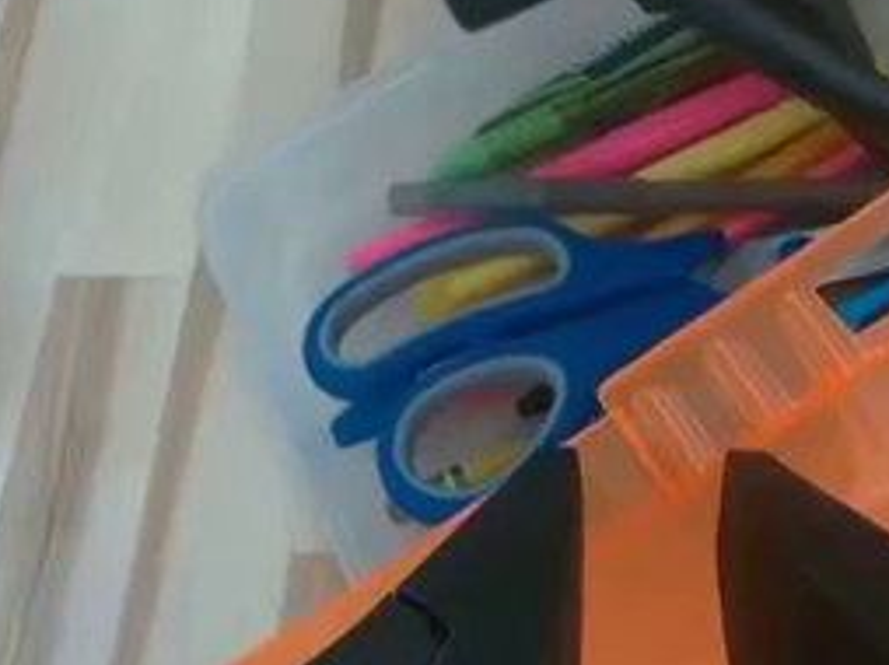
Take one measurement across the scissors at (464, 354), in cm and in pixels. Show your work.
Real span: about 8.9 cm
Edges: (337, 441), (632, 241)
Span in the image = sqrt((632 - 337)^2 + (441 - 241)^2) = 356 px
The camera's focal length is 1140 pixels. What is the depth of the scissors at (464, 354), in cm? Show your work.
Depth = focal length * real span / span in the image = 1140 * 8.9 / 356 = 28.5 cm
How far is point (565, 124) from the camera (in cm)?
29.0
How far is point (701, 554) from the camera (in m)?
0.116
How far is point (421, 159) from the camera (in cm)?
32.0
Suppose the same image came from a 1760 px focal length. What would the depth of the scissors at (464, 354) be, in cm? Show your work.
Depth = focal length * real span / span in the image = 1760 * 8.9 / 356 = 44.0 cm
